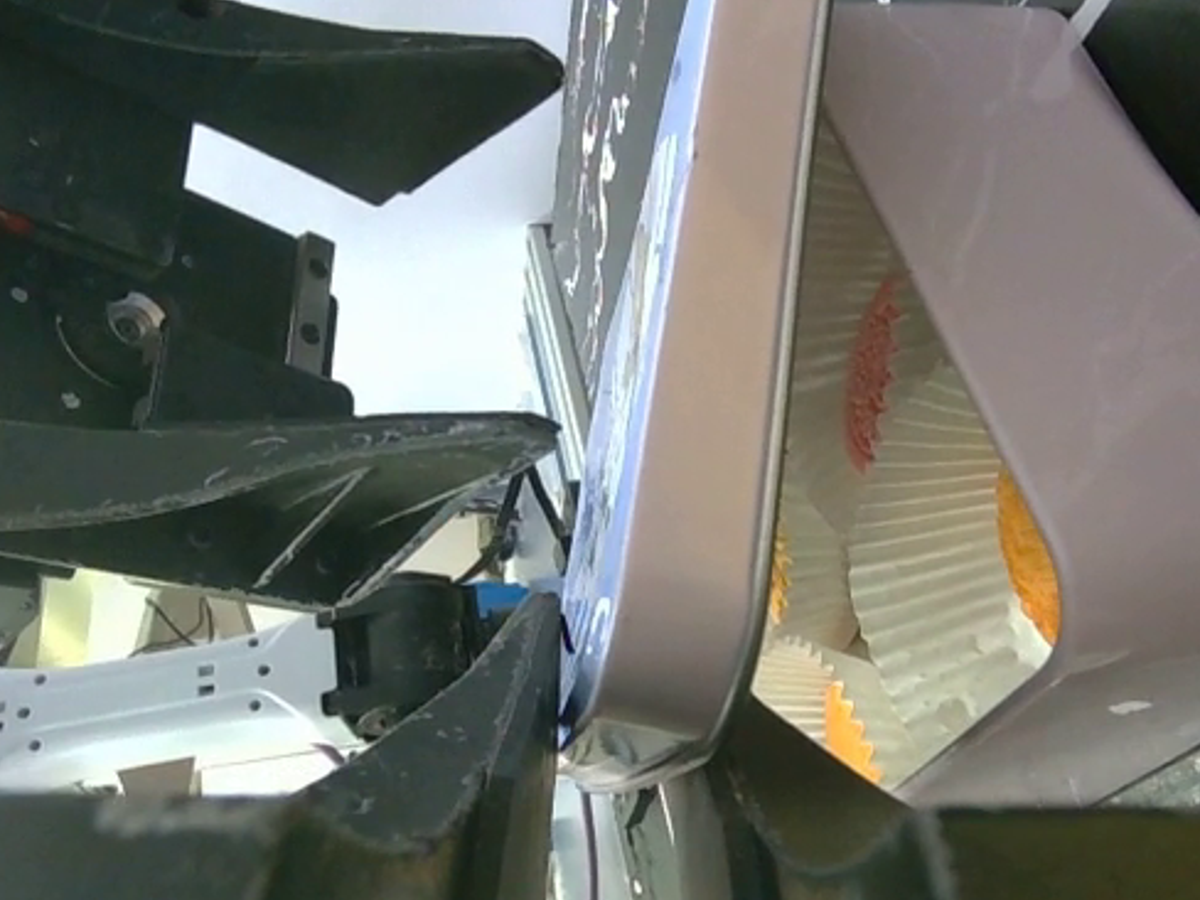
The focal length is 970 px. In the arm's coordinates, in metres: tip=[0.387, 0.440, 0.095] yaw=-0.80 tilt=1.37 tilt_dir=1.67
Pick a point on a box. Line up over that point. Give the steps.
Box: pixel (1156, 441)
Going straight down, the gripper lands at: (1004, 586)
Gap right in the image ≈ 0.055 m
Gap up in the image ≈ 0.035 m
Image right, in the arm's axes = (cos(yaw), sin(yaw)) = (cos(-0.80), sin(-0.80)) = (0.697, -0.717)
Image up, in the arm's axes = (-sin(yaw), cos(yaw)) = (0.717, 0.697)
Move = gap right * image right + gap up * image up = 0.055 * (0.697, -0.717) + 0.035 * (0.717, 0.697) = (0.063, -0.015) m
New position = tip + move = (0.387, 0.440) + (0.063, -0.015) = (0.450, 0.425) m
Distance to move = sqrt(0.063^2 + (-0.015)^2) = 0.065 m
Lined up before the move (within 0.02 m)? 0.065 >= 0.02, so no
